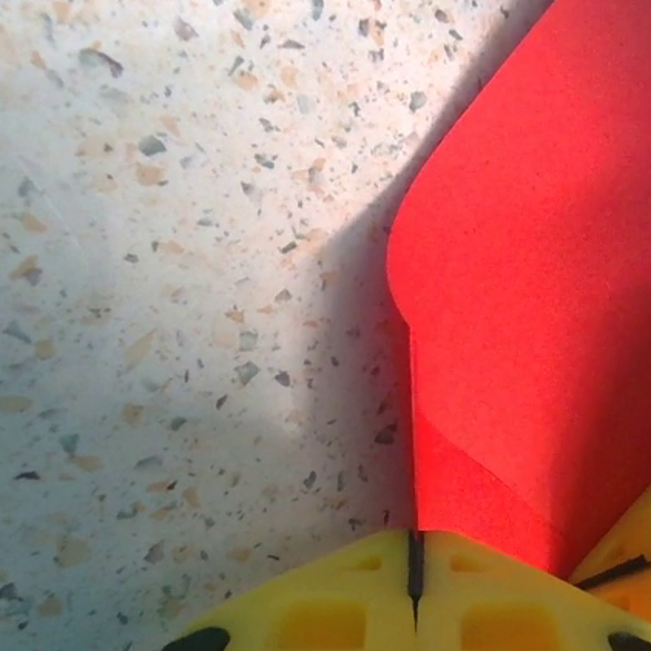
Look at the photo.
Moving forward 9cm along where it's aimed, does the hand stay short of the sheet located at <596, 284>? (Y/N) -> N
